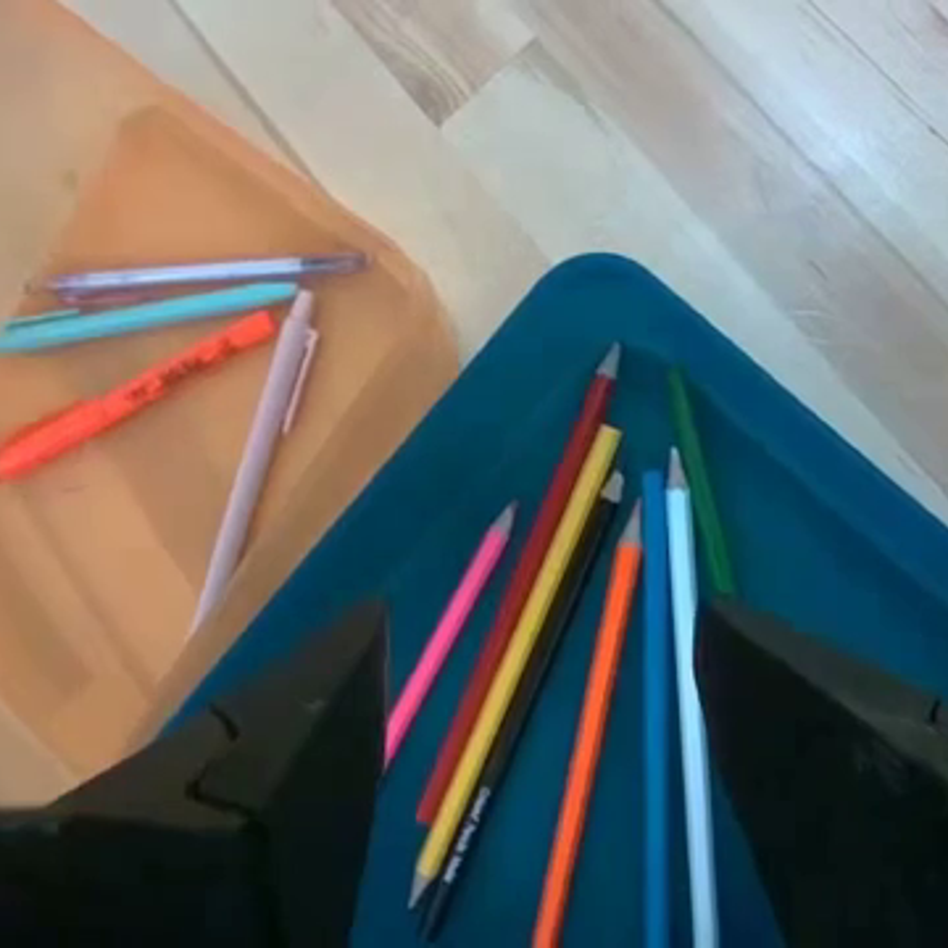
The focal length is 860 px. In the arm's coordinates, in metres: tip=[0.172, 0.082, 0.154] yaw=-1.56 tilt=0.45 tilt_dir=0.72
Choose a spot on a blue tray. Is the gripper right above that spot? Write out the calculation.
Blue tray: pixel (854, 564)
Spot straight below the gripper: (651, 529)
Error right in the picture ≈ 0.059 m
Error up in the picture ≈ -0.011 m
Picture right, in the arm's axes = (cos(yaw), sin(yaw)) = (cos(-1.56), sin(-1.56)) = (0.011, -1.000)
Picture up, in the arm's axes = (-sin(yaw), cos(yaw)) = (1.000, 0.011)
Move = error right × picture right + error up × picture up = 0.059 × (0.011, -1.000) + (-0.011) × (1.000, 0.011) = (-0.010, -0.059) m
Goal = tip + move = (0.172, 0.082) + (-0.010, -0.059) = (0.162, 0.023) m
Distance to move = √((-0.010)² + (-0.059)²) = 0.060 m
Lined up (within 0.02 m)? 0.060 ≥ 0.02, so no
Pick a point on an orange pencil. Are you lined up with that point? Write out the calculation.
Orange pencil: pixel (625, 567)
Spot straight below the gripper: (651, 529)
Error right in the picture ≈ -0.008 m
Error up in the picture ≈ -0.012 m
Picture right, in the arm's axes = (cos(yaw), sin(yaw)) = (cos(-1.56), sin(-1.56)) = (0.011, -1.000)
Picture up, in the arm's axes = (-sin(yaw), cos(yaw)) = (1.000, 0.011)
Move = error right × picture right + error up × picture up = -0.008 × (0.011, -1.000) + (-0.012) × (1.000, 0.011) = (-0.012, 0.008) m
Goal = tip + move = (0.172, 0.082) + (-0.012, 0.008) = (0.160, 0.090) m
Distance to move = √((-0.012)² + 0.008²) = 0.014 m
Lined up (within 0.02 m)? 0.014 < 0.02, so yes
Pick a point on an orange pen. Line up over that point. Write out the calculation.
Orange pen: pixel (51, 435)
Spot straight below the gripper: (651, 529)
Error right in the picture ≈ -0.229 m
Error up in the picture ≈ 0.031 m
Picture right, in the arm's axes = (cos(yaw), sin(yaw)) = (cos(-1.56), sin(-1.56)) = (0.011, -1.000)
Picture up, in the arm's axes = (-sin(yaw), cos(yaw)) = (1.000, 0.011)
Move = error right × picture right + error up × picture up = -0.229 × (0.011, -1.000) + 0.031 × (1.000, 0.011) = (0.028, 0.229) m
Goal = tip + move = (0.172, 0.082) + (0.028, 0.229) = (0.200, 0.311) m
Distance to move = √(0.028² + 0.229²) = 0.231 m
Lined up to begin with (within 0.02 m)? 0.231 ≥ 0.02, so no
